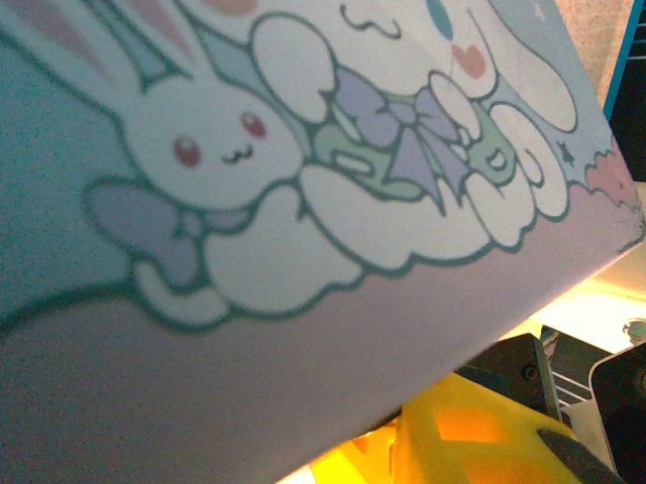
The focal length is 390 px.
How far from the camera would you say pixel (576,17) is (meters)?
0.337 meters

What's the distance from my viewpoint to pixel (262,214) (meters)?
0.048 meters

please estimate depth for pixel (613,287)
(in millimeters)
303 millimeters

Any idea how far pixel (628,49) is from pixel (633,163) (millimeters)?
138 millimeters

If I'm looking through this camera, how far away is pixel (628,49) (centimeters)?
47.4 centimeters

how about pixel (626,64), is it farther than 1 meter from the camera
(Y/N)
N

